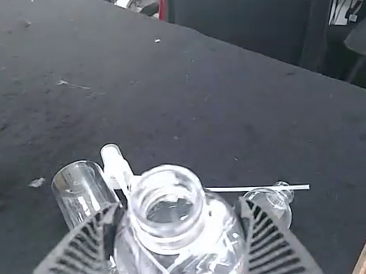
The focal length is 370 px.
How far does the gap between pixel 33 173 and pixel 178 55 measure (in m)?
0.23

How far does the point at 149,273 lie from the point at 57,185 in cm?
18.6

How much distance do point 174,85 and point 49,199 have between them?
185mm

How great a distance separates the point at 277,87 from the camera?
0.41 meters

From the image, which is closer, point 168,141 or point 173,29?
point 168,141

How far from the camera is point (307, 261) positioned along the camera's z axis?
3.72 inches

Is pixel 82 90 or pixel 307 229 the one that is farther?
pixel 82 90

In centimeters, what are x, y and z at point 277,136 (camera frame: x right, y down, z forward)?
(9.2, -0.1, 35.3)

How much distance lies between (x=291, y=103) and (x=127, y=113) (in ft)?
0.57

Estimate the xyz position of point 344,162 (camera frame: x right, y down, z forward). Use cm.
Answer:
(14.7, 2.3, 32.8)

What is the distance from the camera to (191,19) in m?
0.81

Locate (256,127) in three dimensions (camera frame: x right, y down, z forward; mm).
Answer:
(73, -9, 361)

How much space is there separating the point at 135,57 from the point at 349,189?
286 mm

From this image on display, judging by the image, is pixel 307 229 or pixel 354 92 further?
pixel 354 92

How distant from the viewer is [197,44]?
47.6 cm

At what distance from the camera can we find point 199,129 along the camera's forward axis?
35.7cm

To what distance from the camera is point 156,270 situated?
0.11 metres

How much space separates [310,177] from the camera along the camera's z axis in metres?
0.32

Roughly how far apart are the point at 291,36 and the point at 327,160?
1.494 feet

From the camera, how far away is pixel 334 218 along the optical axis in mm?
286

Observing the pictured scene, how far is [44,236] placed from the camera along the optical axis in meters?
0.28
